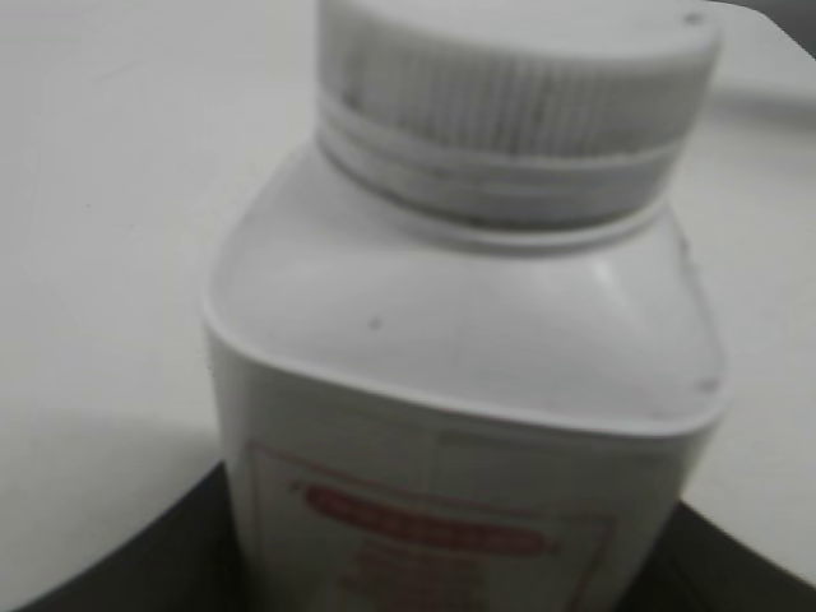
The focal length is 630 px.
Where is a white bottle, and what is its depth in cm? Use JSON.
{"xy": [468, 360], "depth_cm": 19.6}
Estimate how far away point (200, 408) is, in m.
0.173
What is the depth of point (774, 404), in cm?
19.4
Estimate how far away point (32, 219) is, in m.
0.230
